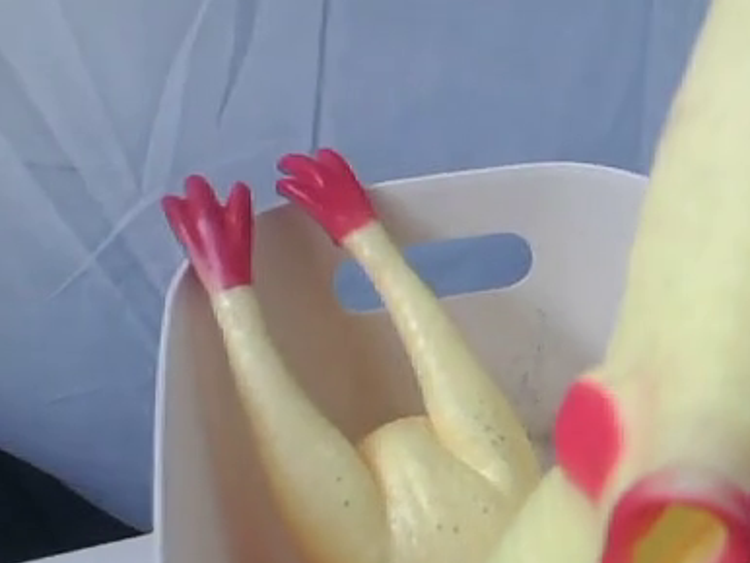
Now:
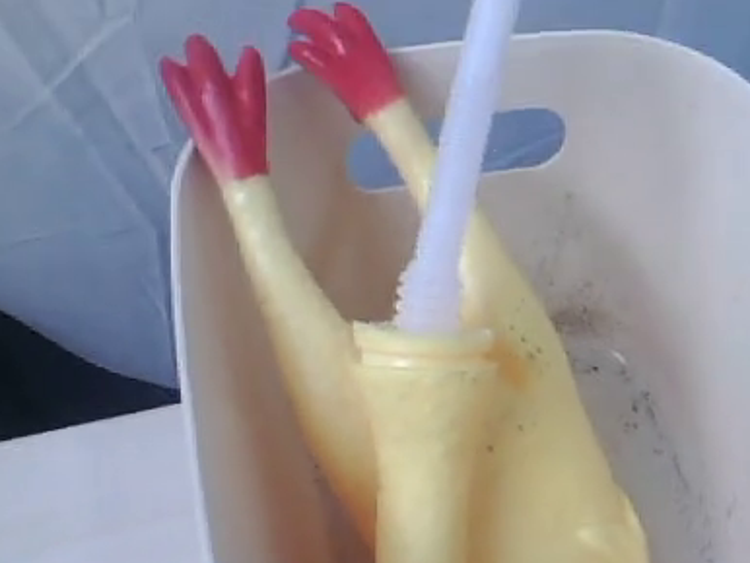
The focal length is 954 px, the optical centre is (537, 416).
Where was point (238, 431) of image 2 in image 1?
[208, 501]
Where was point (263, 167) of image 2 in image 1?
[248, 279]
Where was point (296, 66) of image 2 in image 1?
[284, 200]
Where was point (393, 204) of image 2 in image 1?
[379, 325]
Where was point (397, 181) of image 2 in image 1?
[378, 301]
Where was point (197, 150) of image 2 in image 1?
[191, 268]
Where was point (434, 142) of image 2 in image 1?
[405, 259]
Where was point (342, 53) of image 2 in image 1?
[322, 186]
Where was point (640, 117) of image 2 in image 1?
[599, 238]
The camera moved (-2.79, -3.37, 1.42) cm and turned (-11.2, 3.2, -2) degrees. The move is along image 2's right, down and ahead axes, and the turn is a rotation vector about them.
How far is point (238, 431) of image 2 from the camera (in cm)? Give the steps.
In image 1: (208, 501)
Lens distortion: small
Without the rotation = (208, 501) rotated by (11.2, -3.2, 2) degrees = (146, 301)
Shift in y = 301 - 431 = -130 px
Pixels from centre = 301 - 416 = -115 px
Depth = (focal length · move down - pixels from centre · move ahead) / shift = (954 · (-3.37) - (-115) · 1.42) / (-130) = (-3214.98 - (-163.3)) / (-130) = -3051.68 / (-130) = 23.5 cm
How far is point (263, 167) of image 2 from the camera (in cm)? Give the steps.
In image 1: (248, 279)
Lens distortion: small
Without the rotation = (248, 279) rotated by (11.2, -3.2, 2) degrees = (181, 64)
Shift in y = 64 - 167 = -103 px
Pixels from centre = 64 - 416 = -352 px
Depth = (focal length · move down - pixels from centre · move ahead) / shift = (954 · (-3.37) - (-352) · 1.42) / (-103) = (-3214.98 - (-499.84)) / (-103) = -2715.14 / (-103) = 26.4 cm
